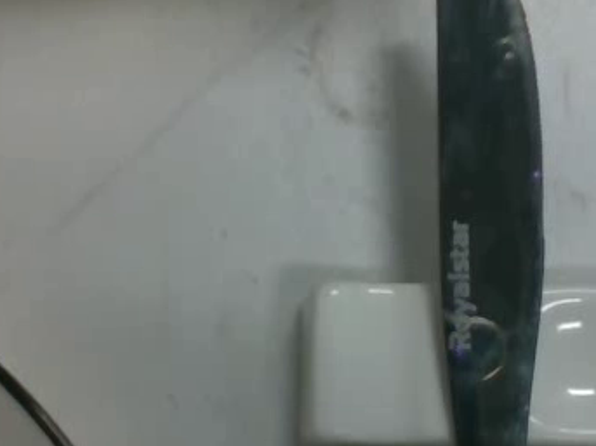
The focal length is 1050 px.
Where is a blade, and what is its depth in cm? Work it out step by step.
Pixel: (490, 151)
Opposite edges: (445, 320), (537, 318)
Apparent size = sqrt((537 - 445)^2 + (320 - 318)^2) = 92 px
Actual size: about 1.6 cm
Distance = focal length * actual size / apparent size = 1050 * 1.6 / 92 = 18.3 cm
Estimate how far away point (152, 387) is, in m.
0.20
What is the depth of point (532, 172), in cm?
18.4
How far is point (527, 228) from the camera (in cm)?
18.4
